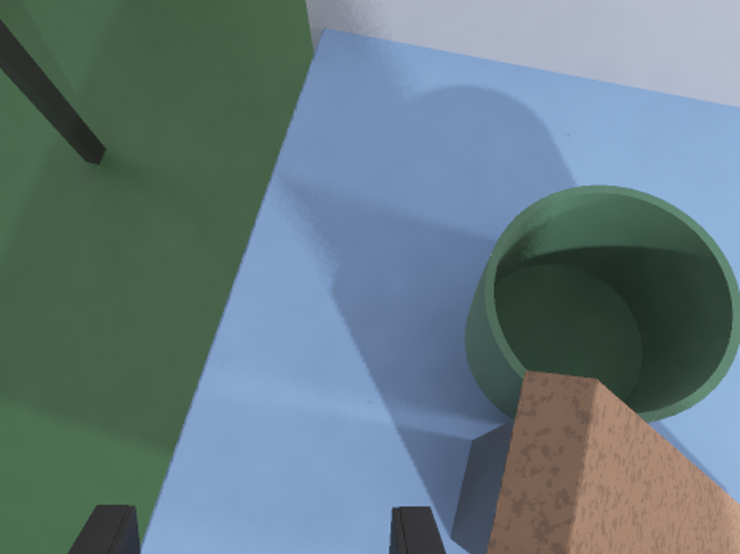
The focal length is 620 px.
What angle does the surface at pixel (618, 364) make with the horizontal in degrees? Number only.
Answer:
0
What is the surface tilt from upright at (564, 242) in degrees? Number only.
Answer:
2
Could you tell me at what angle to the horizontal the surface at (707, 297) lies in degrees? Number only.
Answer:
90
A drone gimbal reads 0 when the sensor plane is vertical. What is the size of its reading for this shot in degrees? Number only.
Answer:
71
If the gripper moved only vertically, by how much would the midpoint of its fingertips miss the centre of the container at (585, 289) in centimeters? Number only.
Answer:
15.5
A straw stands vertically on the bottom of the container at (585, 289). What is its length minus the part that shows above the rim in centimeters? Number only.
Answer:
9.2
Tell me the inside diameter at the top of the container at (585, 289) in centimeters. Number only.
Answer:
10.3
